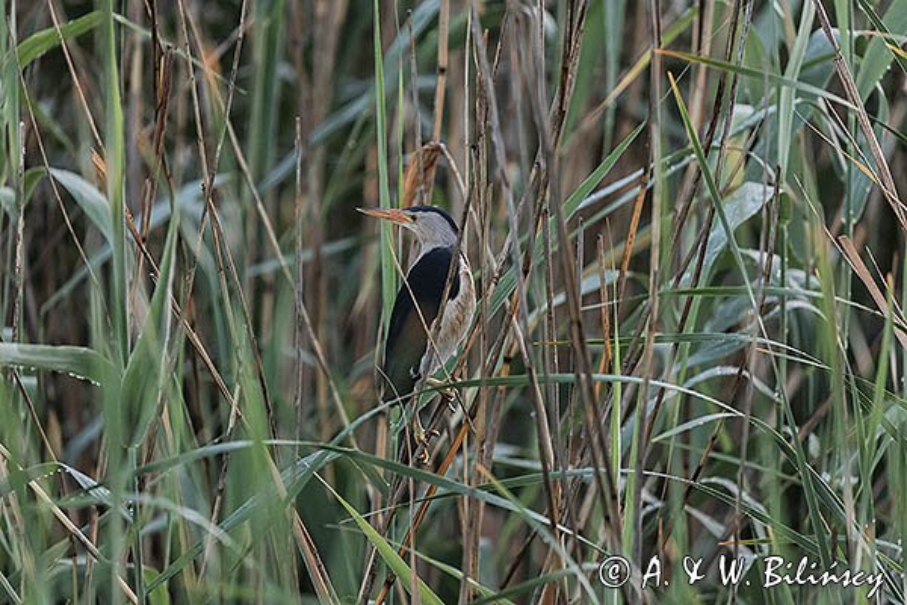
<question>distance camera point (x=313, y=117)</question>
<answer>Approx. 2.19 m</answer>
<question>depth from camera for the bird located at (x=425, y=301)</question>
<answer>Approx. 1.73 m</answer>
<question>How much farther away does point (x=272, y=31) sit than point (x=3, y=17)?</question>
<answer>Approx. 0.49 m</answer>
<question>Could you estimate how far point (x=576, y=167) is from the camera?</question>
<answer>Approx. 2.15 m</answer>
